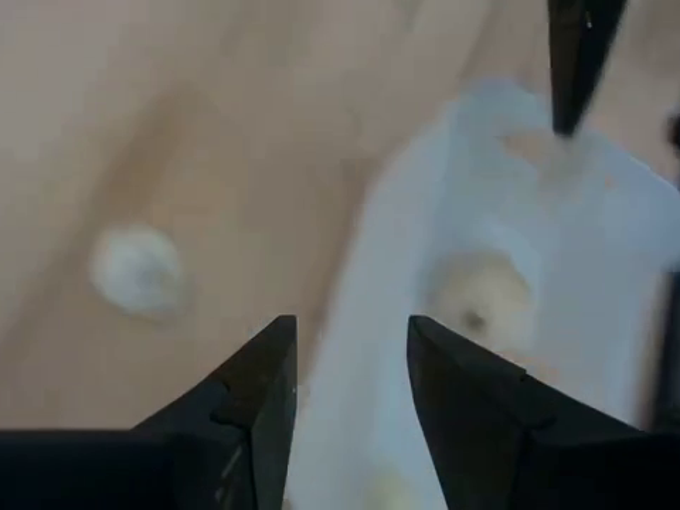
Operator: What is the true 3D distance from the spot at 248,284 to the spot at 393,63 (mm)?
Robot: 159mm
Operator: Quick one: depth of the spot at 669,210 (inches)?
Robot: 8.8in
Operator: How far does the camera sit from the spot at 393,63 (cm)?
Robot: 27.3cm
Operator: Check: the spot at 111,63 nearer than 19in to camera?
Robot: Yes
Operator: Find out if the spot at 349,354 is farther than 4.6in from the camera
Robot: Yes
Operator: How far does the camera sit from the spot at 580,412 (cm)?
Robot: 6.5cm
